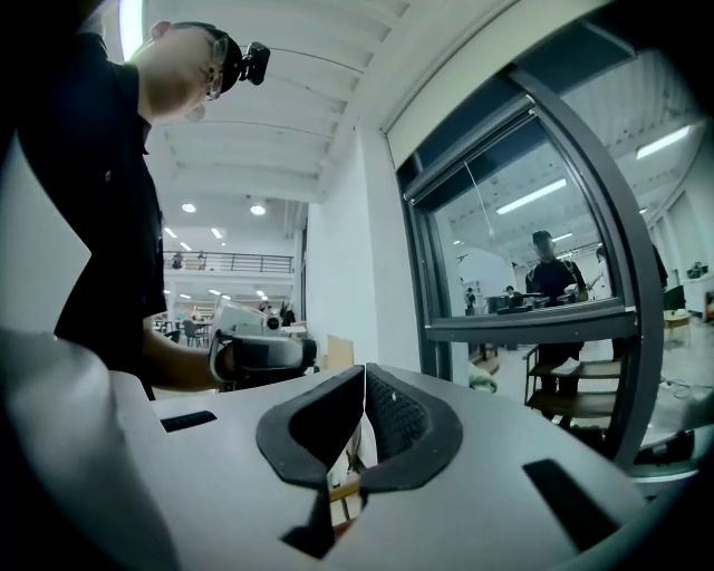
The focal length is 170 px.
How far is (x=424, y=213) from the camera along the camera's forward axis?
100.0 cm

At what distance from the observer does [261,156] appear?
1.511 metres

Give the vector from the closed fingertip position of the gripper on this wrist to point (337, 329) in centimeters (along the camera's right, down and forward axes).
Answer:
(-20.1, 31.5, 120.3)

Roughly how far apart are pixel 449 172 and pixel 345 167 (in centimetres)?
90.8

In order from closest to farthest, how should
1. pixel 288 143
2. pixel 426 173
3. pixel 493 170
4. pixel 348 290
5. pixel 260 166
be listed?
pixel 493 170 → pixel 426 173 → pixel 348 290 → pixel 288 143 → pixel 260 166

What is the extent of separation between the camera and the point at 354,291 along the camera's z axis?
3.379 ft

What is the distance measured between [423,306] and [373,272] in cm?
33.0

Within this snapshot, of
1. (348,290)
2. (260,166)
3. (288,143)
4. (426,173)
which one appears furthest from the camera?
(260,166)

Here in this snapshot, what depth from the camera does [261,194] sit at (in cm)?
178.5

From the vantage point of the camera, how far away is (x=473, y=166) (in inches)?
25.02

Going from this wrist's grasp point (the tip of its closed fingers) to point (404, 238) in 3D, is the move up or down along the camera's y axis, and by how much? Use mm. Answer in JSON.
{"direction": "up", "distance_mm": 318}

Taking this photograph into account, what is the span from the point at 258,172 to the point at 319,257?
136.1 centimetres

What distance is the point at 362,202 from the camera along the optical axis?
96.4 cm

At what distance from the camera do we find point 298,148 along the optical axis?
1.525 meters

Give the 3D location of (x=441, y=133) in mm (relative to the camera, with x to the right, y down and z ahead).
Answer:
(427, -827, 699)

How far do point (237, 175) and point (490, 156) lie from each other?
2464 mm

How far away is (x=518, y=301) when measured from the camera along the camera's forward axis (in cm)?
49.6

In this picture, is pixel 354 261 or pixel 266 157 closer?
pixel 354 261

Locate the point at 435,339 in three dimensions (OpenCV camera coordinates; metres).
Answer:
(0.367, 0.288, 0.802)

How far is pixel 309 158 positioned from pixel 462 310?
7.202 feet

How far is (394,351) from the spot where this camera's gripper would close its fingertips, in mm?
754

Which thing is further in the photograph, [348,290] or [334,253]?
[334,253]

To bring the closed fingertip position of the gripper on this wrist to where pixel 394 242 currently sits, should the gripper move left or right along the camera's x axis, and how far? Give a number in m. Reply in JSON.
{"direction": "right", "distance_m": 0.178}

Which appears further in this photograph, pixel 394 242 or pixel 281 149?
pixel 281 149

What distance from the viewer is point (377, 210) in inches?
35.98

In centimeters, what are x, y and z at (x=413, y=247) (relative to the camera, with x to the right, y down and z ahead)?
(28.9, -21.1, 94.9)

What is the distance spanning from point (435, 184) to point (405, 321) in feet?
2.495
